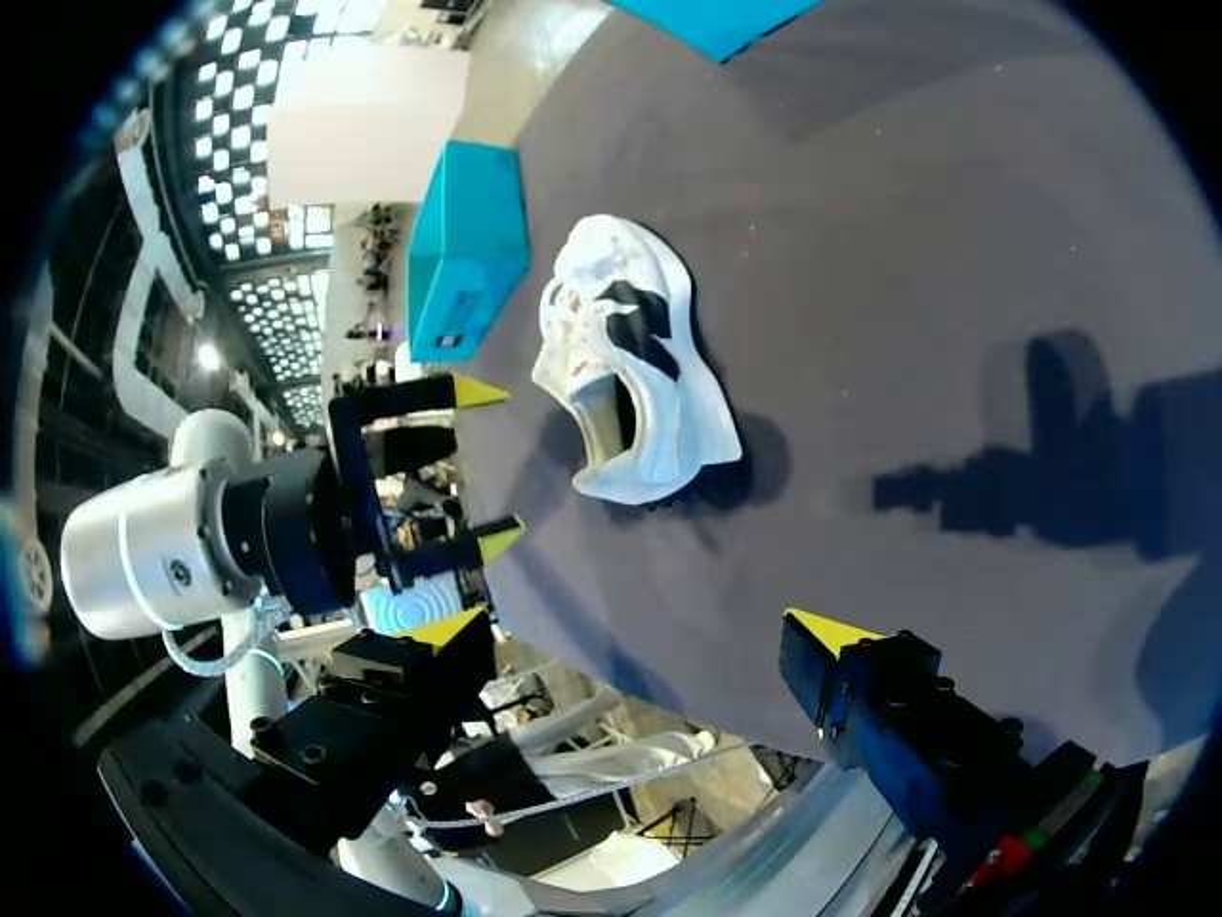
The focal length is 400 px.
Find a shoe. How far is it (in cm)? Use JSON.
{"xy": [631, 373], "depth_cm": 27.1}
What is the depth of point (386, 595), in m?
2.737
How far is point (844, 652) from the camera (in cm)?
7.4
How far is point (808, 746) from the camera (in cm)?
28.2
